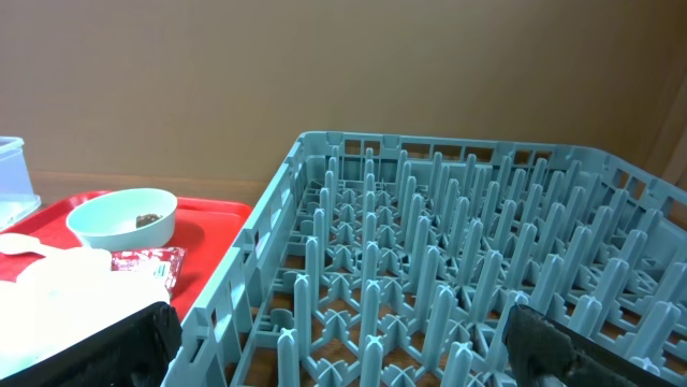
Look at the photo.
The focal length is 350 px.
Query: Need depth of the spot at column 609, row 360 from the camera.
Result: 0.063 m.
Query: Now determine: the spot at column 517, row 231 or the spot at column 59, row 177, which is farther from the camera?
Result: The spot at column 59, row 177.
Query: What's the range from the camera to the spot at column 34, row 118?
Result: 0.605 m.
